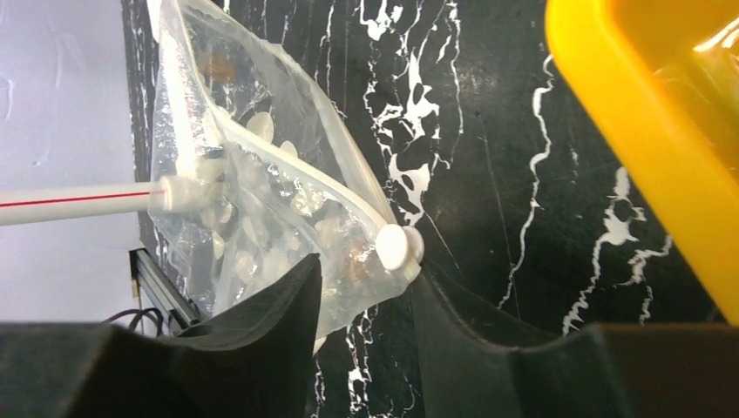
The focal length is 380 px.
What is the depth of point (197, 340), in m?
0.069
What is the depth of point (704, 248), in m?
0.062
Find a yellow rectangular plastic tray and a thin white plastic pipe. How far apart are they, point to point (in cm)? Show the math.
Yellow rectangular plastic tray: at (645, 52), depth ≈ 6.7 cm
Thin white plastic pipe: at (29, 206), depth ≈ 27.2 cm
Gap in the image plane ≈ 29.9 cm
Depth gap = 27.2 - 6.7 = 20.5 cm
Straight-line distance = sqrt(gap in the image plane^2 + depth gap^2) = sqrt(29.9^2 + 20.5^2) = 36.3 cm
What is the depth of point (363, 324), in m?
0.230
